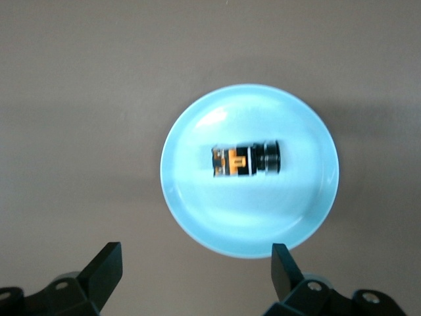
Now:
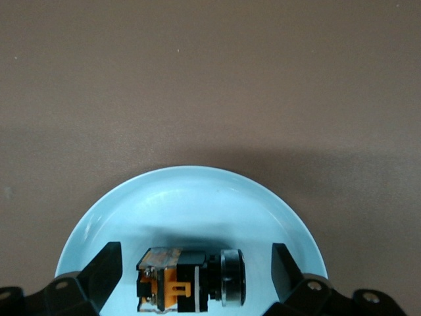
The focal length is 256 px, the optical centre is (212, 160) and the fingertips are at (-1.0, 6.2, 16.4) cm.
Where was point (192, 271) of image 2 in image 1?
[246, 150]
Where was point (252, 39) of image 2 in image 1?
out of view
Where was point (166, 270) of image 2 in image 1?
[230, 150]
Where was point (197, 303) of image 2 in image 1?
[250, 170]
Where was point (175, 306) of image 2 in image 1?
[236, 173]
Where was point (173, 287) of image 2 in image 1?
[234, 161]
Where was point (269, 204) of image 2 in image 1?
[302, 113]
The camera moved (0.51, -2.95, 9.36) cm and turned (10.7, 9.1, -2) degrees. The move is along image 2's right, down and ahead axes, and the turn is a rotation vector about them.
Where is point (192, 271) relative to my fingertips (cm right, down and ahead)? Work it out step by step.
Same point in image 1: (246, 150)
Lens distortion: small
With the camera's turn undone = (246, 150) rotated by (-10.7, -9.1, 2) degrees = (205, 199)
Disparity in y = 199 - 271 = -72 px
Pixels from centre = 199 - 160 = 39 px
Depth = (focal length · move down - pixels from centre · move ahead) / disparity = (256 · (-2.95) - 39 · 9.36) / (-72) = (-755.2 - 365.04) / (-72) = -1120.24 / (-72) = 15.6 cm
Right of the camera = (x - centre x) · depth / focal length = (192 - 212) · 15.6 / 256 = -1.2 cm
Down from the camera = (y - centre y) · depth / focal length = (271 - 160) · 15.6 / 256 = 6.8 cm
Offset = (right, down, depth) - fingertips = (-1.2, 6.8, 15.6) - (-1.0, 6.2, 16.4) = (-0.2, 0.6, -0.8) cm
Between the fingers? yes
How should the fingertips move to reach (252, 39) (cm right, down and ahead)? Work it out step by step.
Same point in image 1: out of view, so can't triangulate
Depth ≈ 18.9 cm
Right of the camera = (x - centre x) · depth / focal length = (252 - 212) · 18.9 / 256 = 3.0 cm
Down from the camera = (y - centre y) · depth / focal length = (39 - 160) · 18.9 / 256 = -8.9 cm
Offset = (right, down, depth) - fingertips = (3.0, -8.9, 18.9) - (-1.0, 6.2, 16.4) = (4.0, -15.1, 2.5) cm
Between the fingers? no
